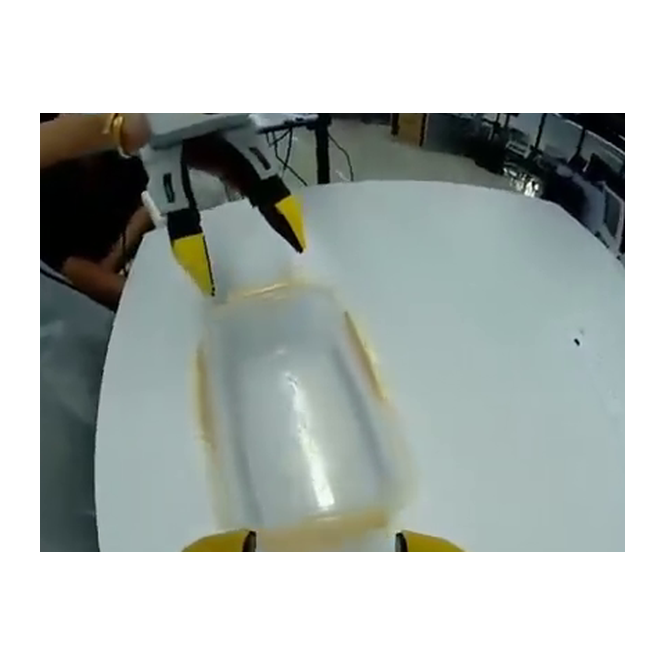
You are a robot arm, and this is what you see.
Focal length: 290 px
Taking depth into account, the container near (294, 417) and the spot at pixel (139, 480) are 0.151 m apart.
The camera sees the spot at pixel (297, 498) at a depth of 0.186 m.
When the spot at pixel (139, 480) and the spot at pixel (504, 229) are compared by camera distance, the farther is the spot at pixel (504, 229).
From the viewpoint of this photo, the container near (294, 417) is 0.229 m away.
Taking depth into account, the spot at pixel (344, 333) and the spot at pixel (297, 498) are 0.162 m apart.
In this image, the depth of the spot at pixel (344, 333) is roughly 0.289 m.
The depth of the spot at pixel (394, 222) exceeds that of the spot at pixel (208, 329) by 0.156 m.
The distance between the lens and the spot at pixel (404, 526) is 0.172 m.
